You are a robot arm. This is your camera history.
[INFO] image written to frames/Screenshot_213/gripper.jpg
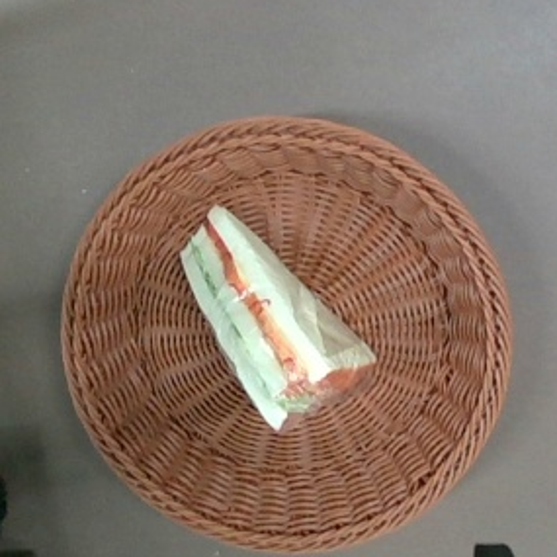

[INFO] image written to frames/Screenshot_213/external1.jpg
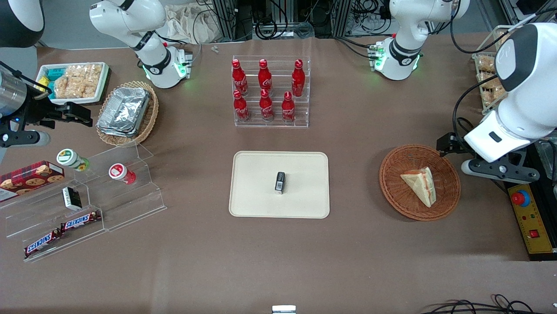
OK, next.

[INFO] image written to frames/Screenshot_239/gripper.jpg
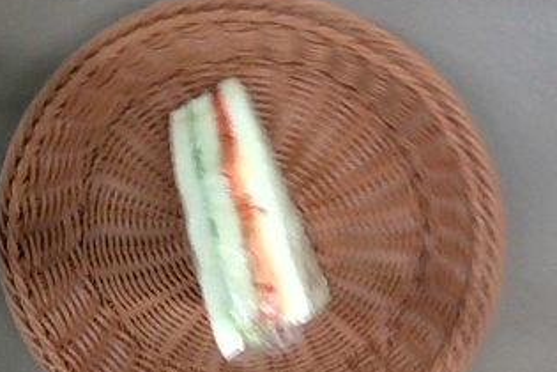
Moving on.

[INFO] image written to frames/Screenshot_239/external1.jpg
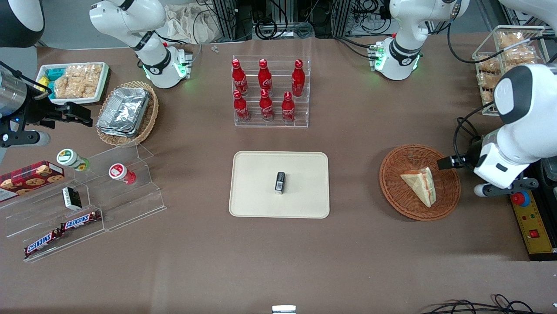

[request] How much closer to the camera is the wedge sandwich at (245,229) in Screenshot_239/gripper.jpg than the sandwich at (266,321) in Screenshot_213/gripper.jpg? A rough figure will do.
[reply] 4 inches.
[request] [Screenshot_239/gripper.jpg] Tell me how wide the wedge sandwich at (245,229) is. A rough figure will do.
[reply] Approx. 2 inches.
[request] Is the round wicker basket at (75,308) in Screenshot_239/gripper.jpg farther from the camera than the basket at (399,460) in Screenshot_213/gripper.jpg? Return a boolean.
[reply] False
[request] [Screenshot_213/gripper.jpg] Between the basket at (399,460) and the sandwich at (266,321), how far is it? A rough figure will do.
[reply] Approx. 6 inches.
